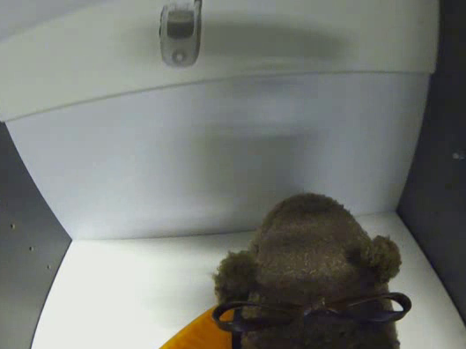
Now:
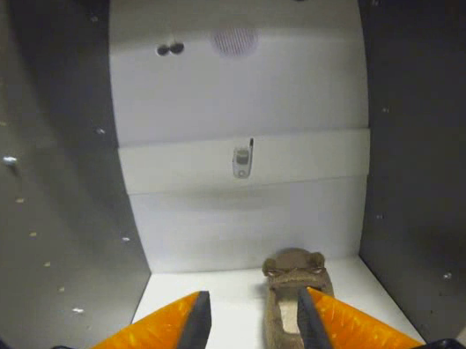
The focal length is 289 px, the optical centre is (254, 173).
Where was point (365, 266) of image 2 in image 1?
[410, 236]
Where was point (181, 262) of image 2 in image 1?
[111, 222]
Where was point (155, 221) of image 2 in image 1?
[52, 161]
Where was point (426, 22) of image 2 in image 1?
out of view
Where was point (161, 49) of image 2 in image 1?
out of view
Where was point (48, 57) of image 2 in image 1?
out of view
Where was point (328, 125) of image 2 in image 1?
out of view
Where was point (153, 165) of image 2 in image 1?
[30, 65]
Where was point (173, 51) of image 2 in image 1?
out of view
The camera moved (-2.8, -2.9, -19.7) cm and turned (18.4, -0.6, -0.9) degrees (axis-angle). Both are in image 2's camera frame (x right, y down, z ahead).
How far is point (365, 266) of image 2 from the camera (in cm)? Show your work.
In image 1: (410, 236)
Lens distortion: too large to triangulate
Depth ~ 40.1 cm
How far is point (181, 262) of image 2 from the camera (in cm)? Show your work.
In image 1: (111, 222)
Lens distortion: too large to triangulate
Depth ~ 42.3 cm
